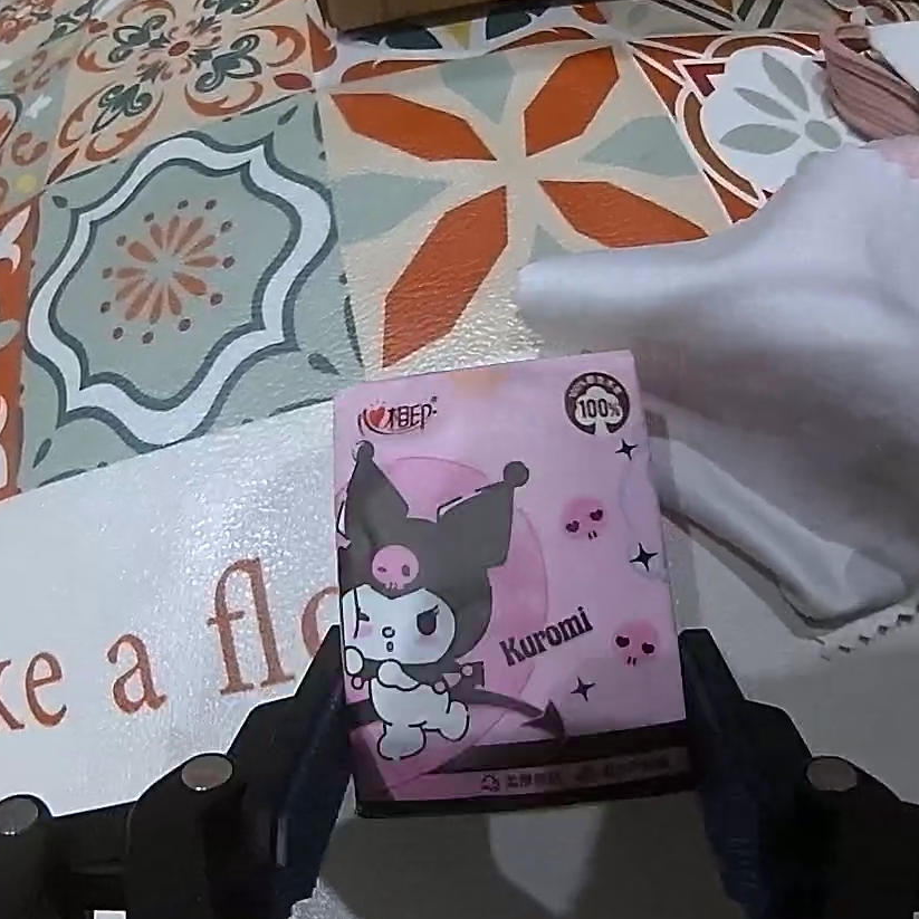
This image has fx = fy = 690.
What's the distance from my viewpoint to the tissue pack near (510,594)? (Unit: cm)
Roughly 10.1 cm from the viewpoint.

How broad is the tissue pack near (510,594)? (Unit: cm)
About 5.0 cm across.

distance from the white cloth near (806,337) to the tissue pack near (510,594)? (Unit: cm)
Somewhere around 5.8 cm.

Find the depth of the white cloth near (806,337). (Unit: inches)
It's 3.6 in away.

